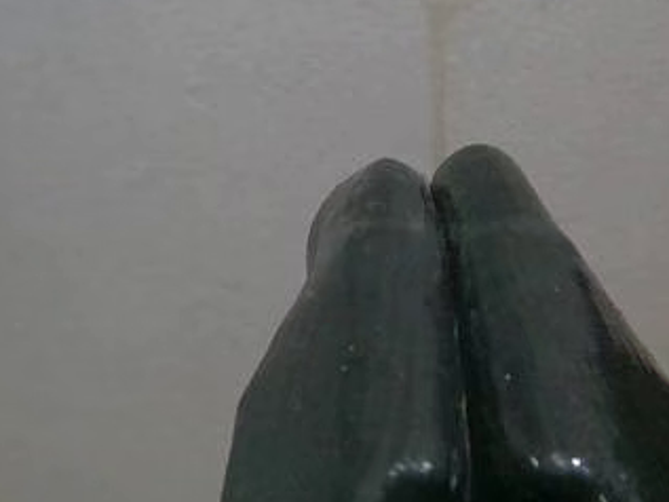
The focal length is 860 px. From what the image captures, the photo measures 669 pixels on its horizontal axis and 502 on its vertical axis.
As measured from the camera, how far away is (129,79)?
586 millimetres

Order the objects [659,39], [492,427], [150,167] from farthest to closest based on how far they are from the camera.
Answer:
[150,167] > [659,39] > [492,427]

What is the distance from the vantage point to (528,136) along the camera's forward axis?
0.530 metres

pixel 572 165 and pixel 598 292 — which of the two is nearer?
pixel 598 292

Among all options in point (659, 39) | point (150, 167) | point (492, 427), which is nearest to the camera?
point (492, 427)

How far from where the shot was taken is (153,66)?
22.68 inches

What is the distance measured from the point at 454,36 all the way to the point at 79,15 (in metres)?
0.251

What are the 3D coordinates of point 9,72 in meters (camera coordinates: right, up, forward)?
(-0.230, 0.126, 0.609)

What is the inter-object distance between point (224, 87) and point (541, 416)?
53.0 centimetres

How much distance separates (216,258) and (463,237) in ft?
1.898

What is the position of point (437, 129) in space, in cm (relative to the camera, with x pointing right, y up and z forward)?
(6.5, 7.7, 54.4)

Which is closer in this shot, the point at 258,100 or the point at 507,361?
the point at 507,361

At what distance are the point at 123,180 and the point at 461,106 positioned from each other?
255mm

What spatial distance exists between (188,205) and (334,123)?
134 millimetres

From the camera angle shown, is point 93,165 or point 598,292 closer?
point 598,292

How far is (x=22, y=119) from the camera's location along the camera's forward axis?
62.8 centimetres

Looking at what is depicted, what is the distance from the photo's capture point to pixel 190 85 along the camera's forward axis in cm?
57.6

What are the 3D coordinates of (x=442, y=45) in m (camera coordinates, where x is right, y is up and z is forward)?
(0.065, 0.124, 0.513)

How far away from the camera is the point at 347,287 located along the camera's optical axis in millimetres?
70

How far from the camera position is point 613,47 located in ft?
1.600

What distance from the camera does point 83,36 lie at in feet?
1.895

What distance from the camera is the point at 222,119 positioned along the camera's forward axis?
1.914 ft

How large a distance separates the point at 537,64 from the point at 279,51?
16.1 centimetres
